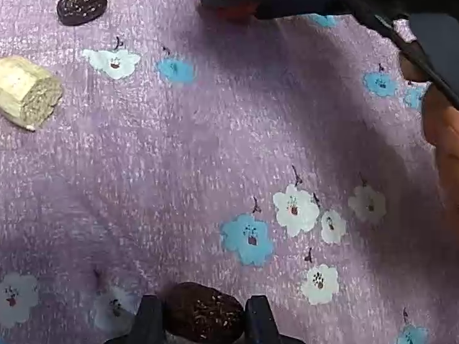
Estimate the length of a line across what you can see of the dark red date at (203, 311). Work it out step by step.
Actual size ~ 1.9 cm
Edge pixels: (195, 342), (210, 287)
Size in pixels = sqrt((210 - 195)**2 + (342 - 287)**2) = 57 px
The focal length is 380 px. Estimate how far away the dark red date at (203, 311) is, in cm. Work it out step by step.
Distance from the camera = focal length * actual size / size in pixels = 380 * 1.9 / 57 = 12.7 cm
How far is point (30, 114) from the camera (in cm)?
13.9
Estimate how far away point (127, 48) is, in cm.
18.0
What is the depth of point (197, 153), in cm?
16.8
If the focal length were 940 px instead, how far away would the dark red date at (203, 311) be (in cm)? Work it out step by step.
Distance from the camera = focal length * actual size / size in pixels = 940 * 1.9 / 57 = 31.3 cm
